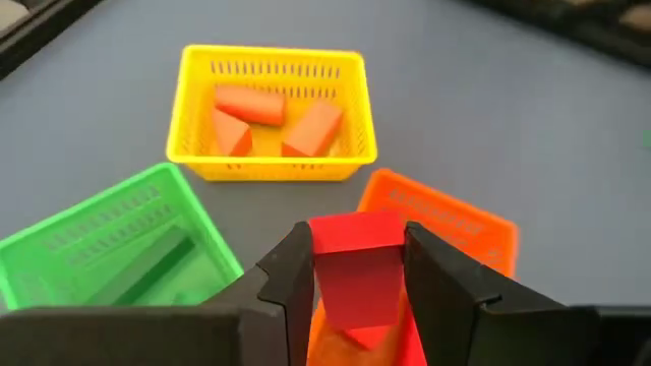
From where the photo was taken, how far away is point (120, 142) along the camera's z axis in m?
0.298

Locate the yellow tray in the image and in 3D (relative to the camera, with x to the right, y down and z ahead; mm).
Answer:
[270, 161], at (-44, -19, 252)

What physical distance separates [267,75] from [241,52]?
0.100ft

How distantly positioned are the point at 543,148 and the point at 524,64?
4.98 inches

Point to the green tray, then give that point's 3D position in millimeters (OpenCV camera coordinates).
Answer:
(60, 253), at (-177, 45, 215)

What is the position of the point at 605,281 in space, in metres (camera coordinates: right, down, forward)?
(0.255, 0.087, 0.298)

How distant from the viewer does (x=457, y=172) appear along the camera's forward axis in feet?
1.084

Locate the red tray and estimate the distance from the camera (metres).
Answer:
(448, 226), 0.265 metres

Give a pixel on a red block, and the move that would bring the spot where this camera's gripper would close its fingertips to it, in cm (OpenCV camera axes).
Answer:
(354, 236), offset (-0.2, -0.3, -0.2)

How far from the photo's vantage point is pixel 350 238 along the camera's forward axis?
0.350 feet

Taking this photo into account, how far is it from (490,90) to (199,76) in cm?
32.1

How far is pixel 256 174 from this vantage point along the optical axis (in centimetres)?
28.0

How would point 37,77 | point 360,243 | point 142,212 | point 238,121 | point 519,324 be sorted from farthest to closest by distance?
point 37,77, point 238,121, point 142,212, point 360,243, point 519,324

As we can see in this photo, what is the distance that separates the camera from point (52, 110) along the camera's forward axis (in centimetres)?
30.4

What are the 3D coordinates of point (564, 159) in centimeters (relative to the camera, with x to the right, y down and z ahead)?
(25.7, -2.9, 35.5)

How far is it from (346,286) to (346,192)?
0.610 ft

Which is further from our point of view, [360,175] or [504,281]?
[360,175]

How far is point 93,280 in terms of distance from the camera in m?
0.233

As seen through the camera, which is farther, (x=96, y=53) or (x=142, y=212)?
(x=96, y=53)

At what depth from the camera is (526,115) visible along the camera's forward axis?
1.235 feet

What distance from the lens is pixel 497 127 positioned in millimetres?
363
